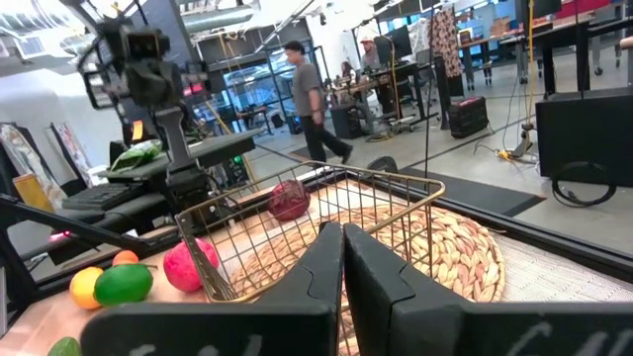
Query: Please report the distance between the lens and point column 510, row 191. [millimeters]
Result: 2277
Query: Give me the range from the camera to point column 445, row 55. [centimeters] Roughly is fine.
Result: 421
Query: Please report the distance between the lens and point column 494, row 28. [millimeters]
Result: 4421
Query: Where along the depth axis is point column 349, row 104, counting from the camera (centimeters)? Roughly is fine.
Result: 513
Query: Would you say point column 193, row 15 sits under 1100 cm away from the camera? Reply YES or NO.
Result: YES
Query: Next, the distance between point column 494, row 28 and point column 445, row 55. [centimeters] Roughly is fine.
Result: 93
